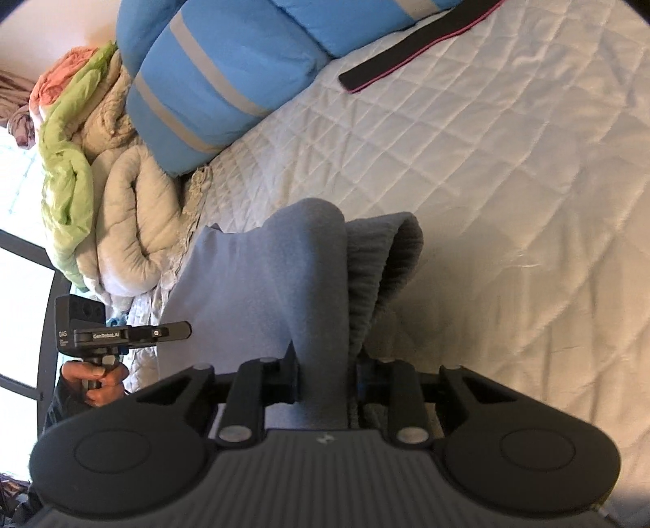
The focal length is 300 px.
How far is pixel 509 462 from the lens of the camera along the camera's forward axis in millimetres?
41

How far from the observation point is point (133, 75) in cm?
63.1

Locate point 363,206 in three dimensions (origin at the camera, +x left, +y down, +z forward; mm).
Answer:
(-38, -65, 279)

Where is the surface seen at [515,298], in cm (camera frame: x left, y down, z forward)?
(-11.2, 1.3, 14.9)

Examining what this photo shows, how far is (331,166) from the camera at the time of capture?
1.119 feet

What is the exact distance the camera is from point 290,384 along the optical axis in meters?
0.089

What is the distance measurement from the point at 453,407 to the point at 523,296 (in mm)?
112

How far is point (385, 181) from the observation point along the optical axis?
0.875 ft

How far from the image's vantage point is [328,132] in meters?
0.370

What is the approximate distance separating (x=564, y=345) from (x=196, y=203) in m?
0.794

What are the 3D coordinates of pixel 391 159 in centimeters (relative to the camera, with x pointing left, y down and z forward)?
(-6.6, -11.1, 27.1)

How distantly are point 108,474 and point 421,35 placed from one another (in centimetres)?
44.0

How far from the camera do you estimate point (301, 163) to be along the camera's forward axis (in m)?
0.381

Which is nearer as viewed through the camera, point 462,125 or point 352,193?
point 462,125

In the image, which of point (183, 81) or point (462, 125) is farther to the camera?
point (183, 81)

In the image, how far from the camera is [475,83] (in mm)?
215

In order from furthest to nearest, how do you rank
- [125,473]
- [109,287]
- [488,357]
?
[109,287] → [488,357] → [125,473]

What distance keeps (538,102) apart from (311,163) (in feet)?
0.917

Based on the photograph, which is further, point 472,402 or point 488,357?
point 488,357

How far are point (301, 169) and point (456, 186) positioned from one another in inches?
8.85

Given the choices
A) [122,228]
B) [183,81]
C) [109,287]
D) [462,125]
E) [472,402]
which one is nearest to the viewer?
[472,402]

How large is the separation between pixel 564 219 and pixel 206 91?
65.2 centimetres

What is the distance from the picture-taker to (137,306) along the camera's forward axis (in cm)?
88.4
